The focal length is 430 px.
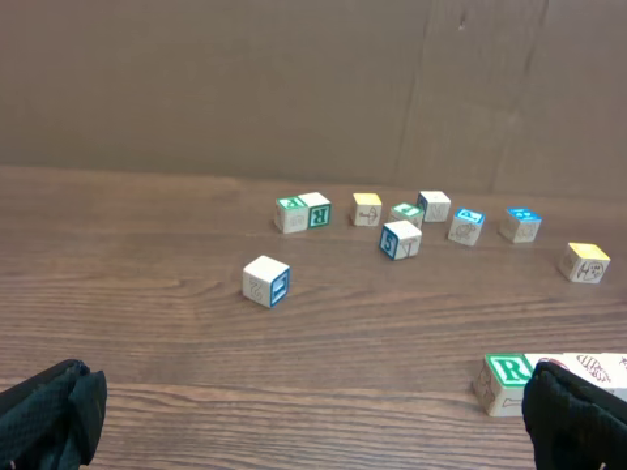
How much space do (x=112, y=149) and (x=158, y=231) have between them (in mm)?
219

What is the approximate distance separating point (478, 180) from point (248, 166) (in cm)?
34.1

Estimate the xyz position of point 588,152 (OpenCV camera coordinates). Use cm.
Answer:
(39.3, -11.9, 61.5)

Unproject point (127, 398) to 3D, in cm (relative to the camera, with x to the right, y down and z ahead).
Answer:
(-12.5, 11.0, 27.8)

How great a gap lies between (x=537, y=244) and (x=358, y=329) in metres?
0.284

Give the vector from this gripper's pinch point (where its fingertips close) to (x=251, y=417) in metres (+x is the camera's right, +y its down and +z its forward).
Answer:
(-0.037, 0.086, 0.181)

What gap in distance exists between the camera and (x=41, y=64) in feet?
1.795

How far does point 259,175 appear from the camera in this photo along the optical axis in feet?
2.065

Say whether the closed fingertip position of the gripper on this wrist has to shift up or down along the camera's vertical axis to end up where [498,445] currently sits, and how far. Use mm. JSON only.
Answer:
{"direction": "down", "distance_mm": 102}

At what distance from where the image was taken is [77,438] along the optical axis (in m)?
0.079

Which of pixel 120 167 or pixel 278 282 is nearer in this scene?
pixel 278 282

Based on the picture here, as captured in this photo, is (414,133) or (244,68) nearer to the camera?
(244,68)

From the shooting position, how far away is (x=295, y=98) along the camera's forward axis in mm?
573

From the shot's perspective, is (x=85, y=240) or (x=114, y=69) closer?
(x=85, y=240)

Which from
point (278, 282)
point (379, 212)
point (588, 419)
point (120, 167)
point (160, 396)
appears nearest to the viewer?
point (588, 419)

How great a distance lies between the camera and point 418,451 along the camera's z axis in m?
0.267

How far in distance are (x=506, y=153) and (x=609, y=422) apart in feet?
2.004

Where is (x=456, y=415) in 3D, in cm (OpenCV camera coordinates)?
(9.7, 12.4, 29.1)

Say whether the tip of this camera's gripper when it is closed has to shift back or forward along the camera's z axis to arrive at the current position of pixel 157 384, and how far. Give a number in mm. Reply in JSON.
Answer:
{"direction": "forward", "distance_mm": 196}

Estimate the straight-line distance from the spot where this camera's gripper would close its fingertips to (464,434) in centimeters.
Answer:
23.3

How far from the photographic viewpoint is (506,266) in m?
0.462

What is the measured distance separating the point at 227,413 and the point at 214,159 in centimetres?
41.9

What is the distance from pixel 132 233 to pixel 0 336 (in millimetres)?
172

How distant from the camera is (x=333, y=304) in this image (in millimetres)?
383

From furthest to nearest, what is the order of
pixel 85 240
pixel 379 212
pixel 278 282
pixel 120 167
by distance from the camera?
pixel 120 167
pixel 379 212
pixel 85 240
pixel 278 282

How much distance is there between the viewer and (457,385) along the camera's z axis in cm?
31.4

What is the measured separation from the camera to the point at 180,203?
21.06 inches
